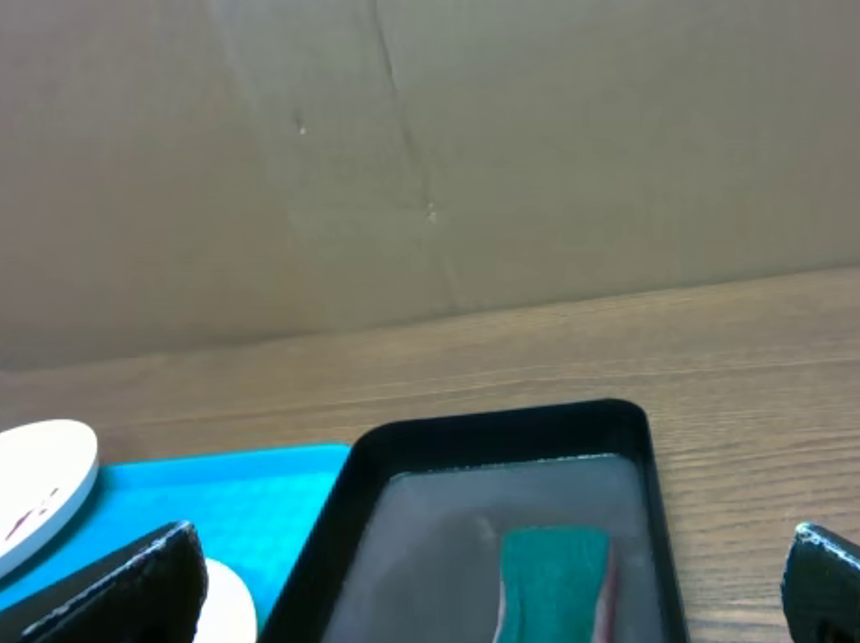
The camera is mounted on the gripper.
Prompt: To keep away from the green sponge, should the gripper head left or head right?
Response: left

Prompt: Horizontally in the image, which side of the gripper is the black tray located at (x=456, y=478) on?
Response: left

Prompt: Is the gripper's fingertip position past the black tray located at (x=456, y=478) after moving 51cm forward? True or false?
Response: true

